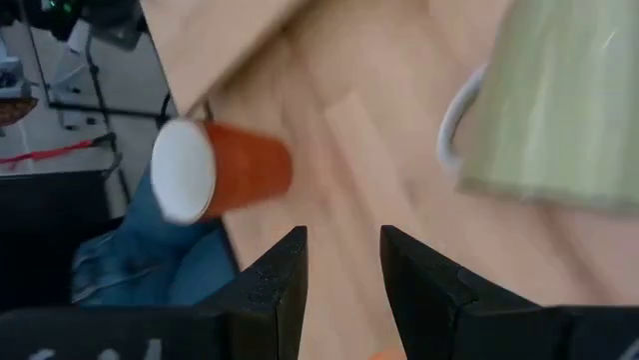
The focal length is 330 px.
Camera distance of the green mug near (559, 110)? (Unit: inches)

around 6.4 inches

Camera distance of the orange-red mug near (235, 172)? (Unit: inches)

around 11.0 inches

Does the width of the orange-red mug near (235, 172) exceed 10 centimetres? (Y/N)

N

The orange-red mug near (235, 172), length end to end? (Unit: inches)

around 5.5 inches

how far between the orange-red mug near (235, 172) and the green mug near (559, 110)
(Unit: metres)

around 0.227 metres

